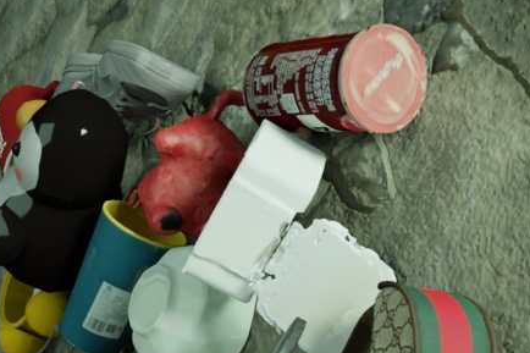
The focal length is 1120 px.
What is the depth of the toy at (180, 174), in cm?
91.8
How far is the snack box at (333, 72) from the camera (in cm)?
78.6
